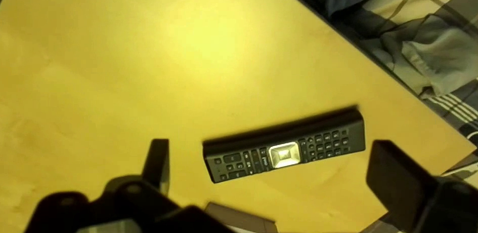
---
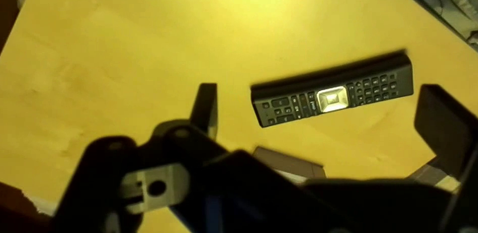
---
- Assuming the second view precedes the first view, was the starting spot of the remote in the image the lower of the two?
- no
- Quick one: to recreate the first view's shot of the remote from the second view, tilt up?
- yes
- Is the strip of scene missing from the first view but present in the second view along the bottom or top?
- bottom
